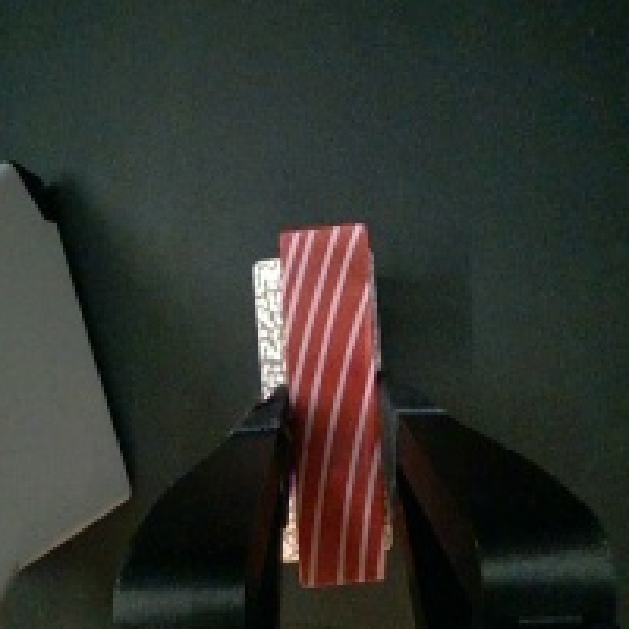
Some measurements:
What distance separates the spot at pixel (x=599, y=180) from the camera, in centimetres? Leave out the unit.
17.7
Tell me the distance between the camera and the spot at pixel (x=215, y=551). Answer in centimetres. Leave out the unit.
7.4
Where along the depth axis is the spot at pixel (x=448, y=174), counting from the camera, in centimetres? Leave out the unit.
18.5
Let me know the depth of the spot at pixel (x=136, y=372). Answer in centimetres. Leave out the unit.
20.0
Tell me the distance from the viewpoint to the spot at pixel (x=514, y=61). Answer in centimetres. Leave out the unit.
18.2
